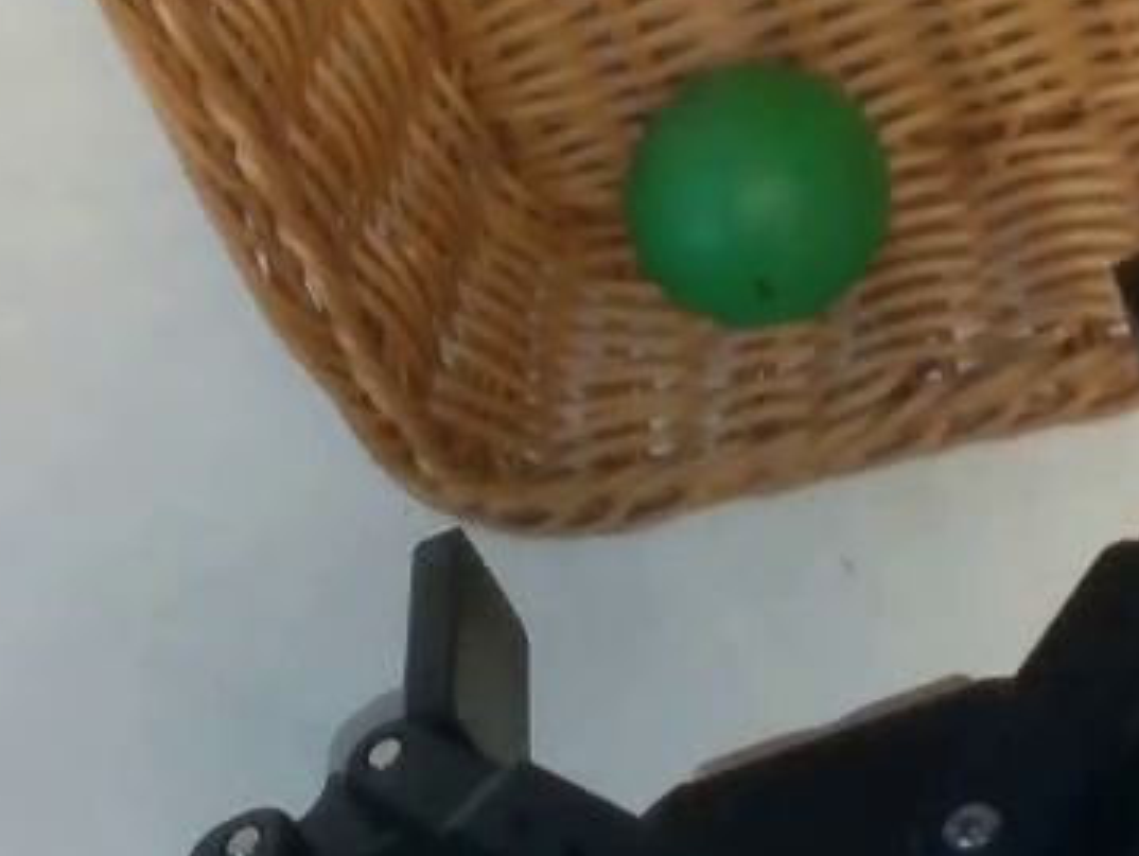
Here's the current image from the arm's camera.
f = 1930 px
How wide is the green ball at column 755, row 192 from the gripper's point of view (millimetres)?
43
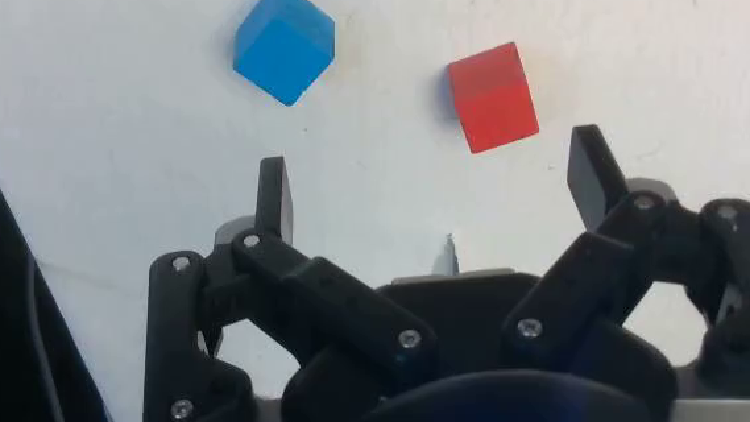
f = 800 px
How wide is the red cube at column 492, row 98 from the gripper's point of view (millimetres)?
50
